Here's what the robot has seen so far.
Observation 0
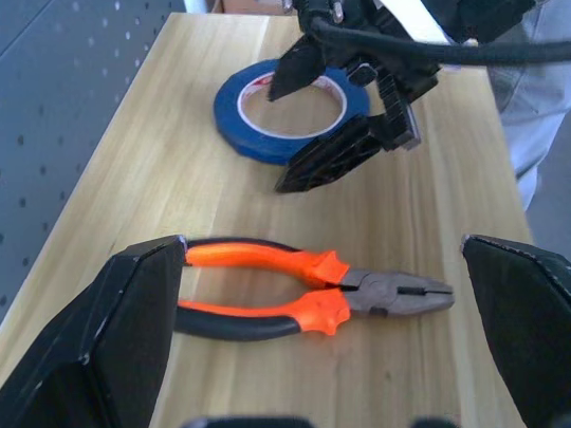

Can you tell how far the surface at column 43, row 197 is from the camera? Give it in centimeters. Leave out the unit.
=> 24.6
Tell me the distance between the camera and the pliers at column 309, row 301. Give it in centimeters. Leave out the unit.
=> 20.0
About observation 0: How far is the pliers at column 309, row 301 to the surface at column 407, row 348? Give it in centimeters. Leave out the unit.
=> 5.4
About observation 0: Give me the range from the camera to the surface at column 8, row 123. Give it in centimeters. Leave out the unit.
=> 21.6
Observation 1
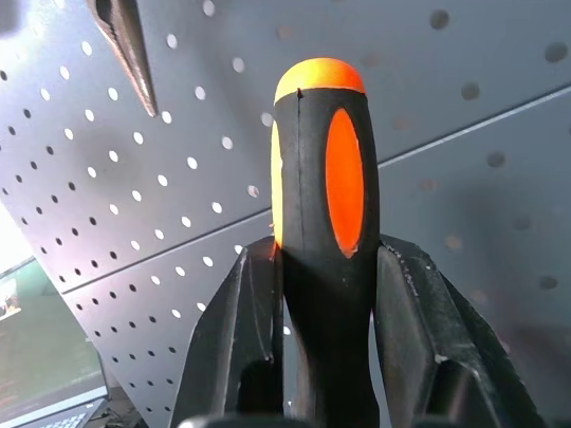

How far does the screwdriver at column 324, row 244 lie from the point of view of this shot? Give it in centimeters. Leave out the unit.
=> 8.8
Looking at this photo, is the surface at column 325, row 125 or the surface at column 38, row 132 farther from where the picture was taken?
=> surface at column 38, row 132
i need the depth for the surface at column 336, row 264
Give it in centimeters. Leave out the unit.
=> 8.8
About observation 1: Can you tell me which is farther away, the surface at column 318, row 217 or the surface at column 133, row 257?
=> surface at column 133, row 257
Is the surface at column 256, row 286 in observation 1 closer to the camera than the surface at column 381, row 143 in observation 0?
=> Yes.
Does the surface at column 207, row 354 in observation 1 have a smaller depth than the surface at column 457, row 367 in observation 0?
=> Yes.
